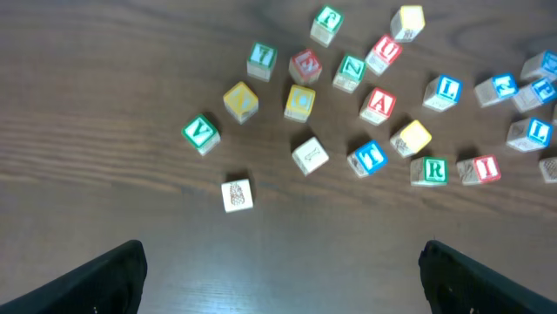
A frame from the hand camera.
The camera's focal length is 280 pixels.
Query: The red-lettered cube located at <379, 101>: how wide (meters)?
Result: 0.034
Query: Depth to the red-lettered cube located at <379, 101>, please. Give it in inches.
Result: 13.5
